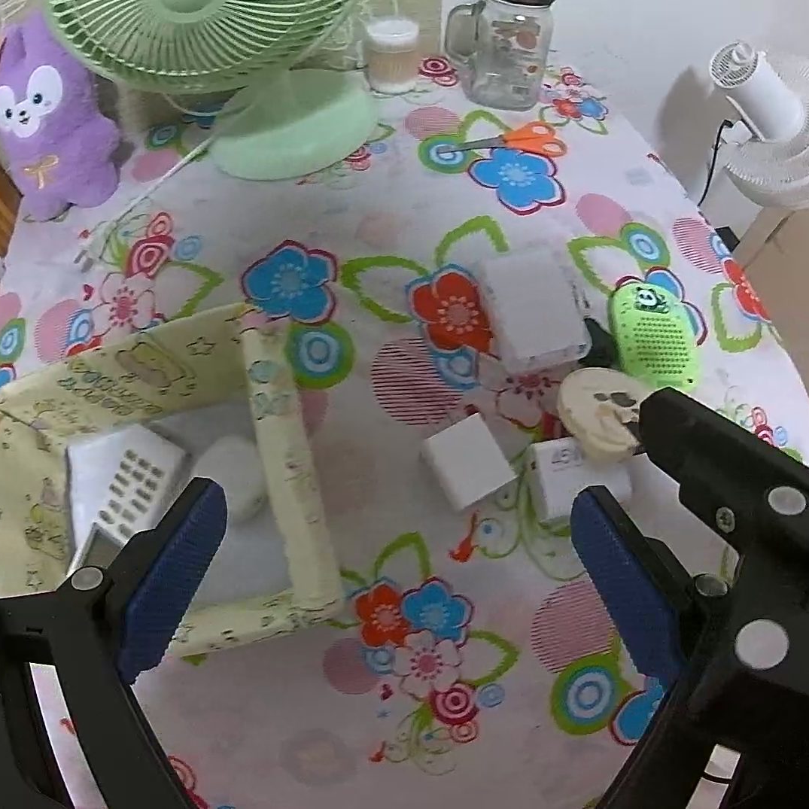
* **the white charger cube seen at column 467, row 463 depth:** 10.1 inches
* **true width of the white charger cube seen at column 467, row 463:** 1.6 inches
